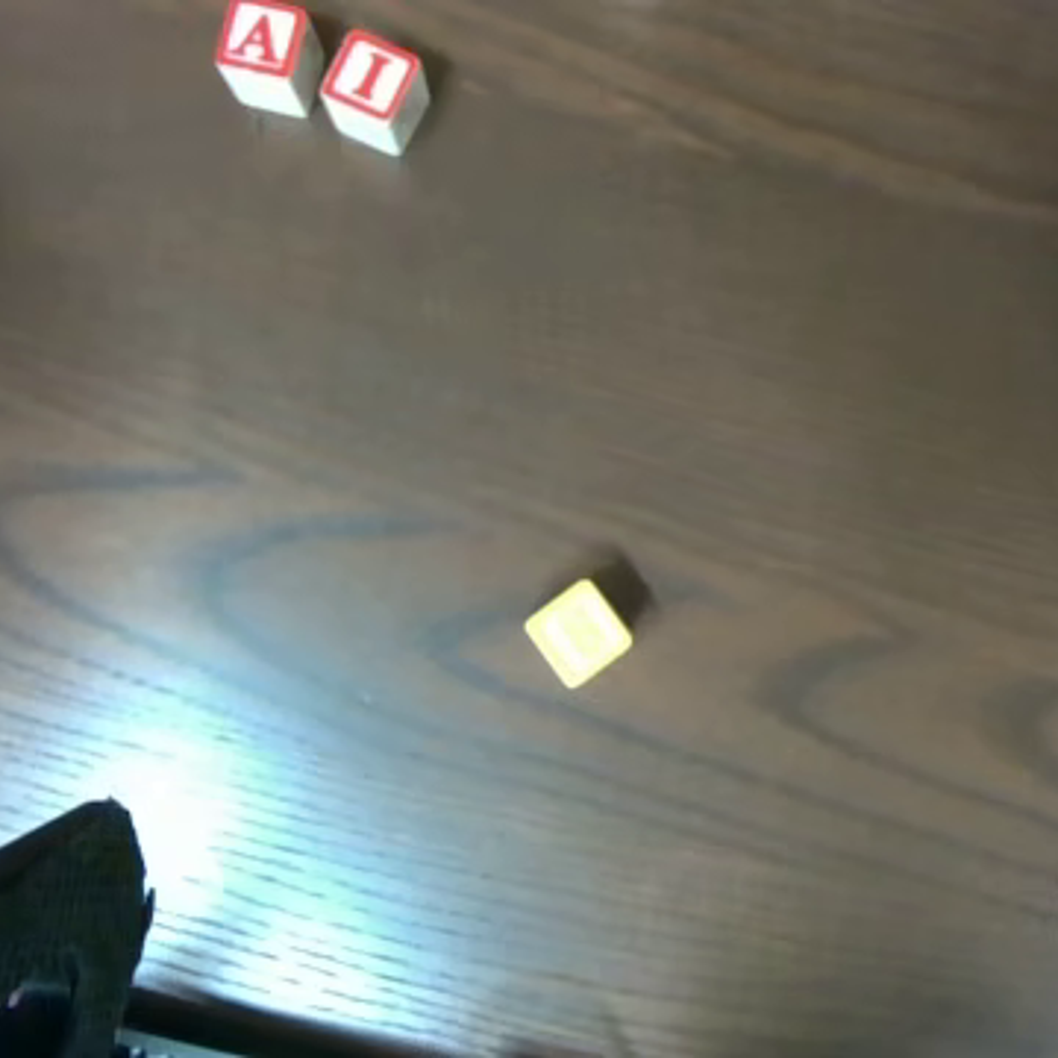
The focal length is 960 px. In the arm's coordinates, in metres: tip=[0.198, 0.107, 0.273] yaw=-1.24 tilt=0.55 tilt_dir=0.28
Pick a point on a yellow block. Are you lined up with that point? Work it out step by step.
Yellow block: pixel (577, 630)
Where the gripper would land: (573, 696)
Offset right in the image ≈ 0.001 m
Offset up in the image ≈ 0.025 m
Image right, in the arm's axes = (cos(yaw), sin(yaw)) = (cos(-1.24), sin(-1.24)) = (0.325, -0.946)
Image up, in the arm's axes = (-sin(yaw), cos(yaw)) = (0.946, 0.325)
Move = offset right × image right + offset up × image up = 0.001 × (0.325, -0.946) + 0.025 × (0.946, 0.325) = (0.024, 0.007) m
Goal = tip + move = (0.198, 0.107) + (0.024, 0.007) = (0.222, 0.114) m
Length of the move = √(0.024² + 0.007²) = 0.025 m
Lined up (within 0.02 m)? 0.025 ≥ 0.02, so no
